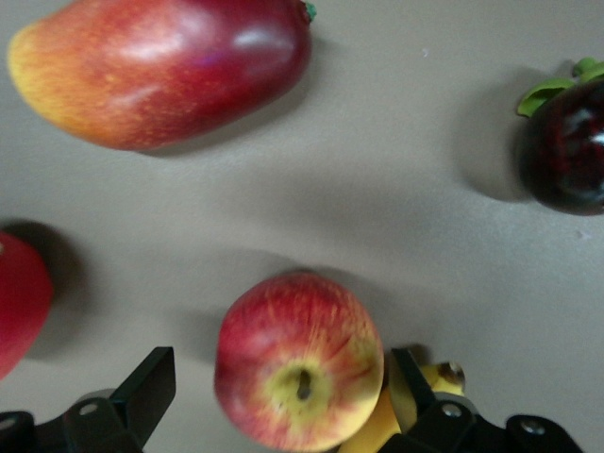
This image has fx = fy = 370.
(1) From where this photo was taken, how far away is the solid red fruit at (19, 302), in millimeters?
Solution: 156 millimetres
(2) Give the lateral move that would center the gripper on the solid red fruit at (19, 302). Use millimeters.
Solution: 112 millimetres to the left
(3) Gripper-to-apple at (297, 364) alignment offset, please. Use millimeters.
Solution: 8 millimetres to the right, 15 millimetres up
(4) How much do I need to move up or down, in my own frame, to center the gripper on the solid red fruit at (19, 302), in millimeters?
Solution: 32 millimetres up
